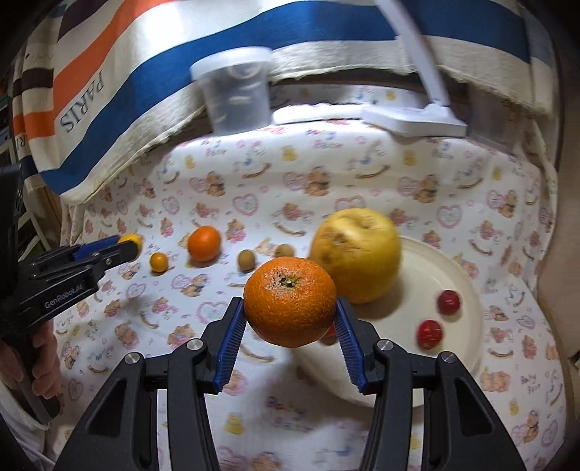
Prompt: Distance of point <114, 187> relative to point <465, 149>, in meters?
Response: 0.543 m

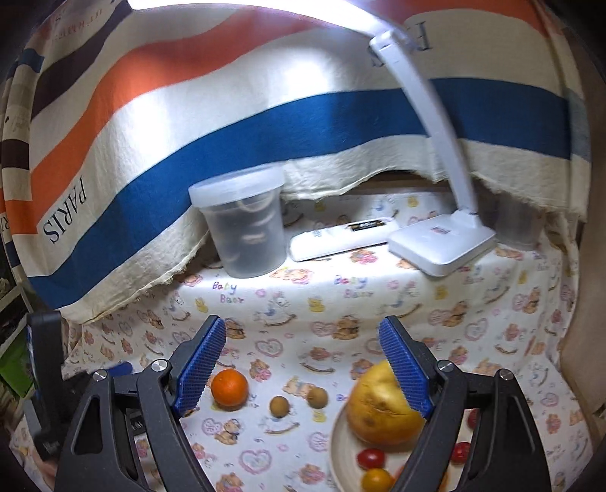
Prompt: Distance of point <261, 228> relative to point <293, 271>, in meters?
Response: 0.055 m

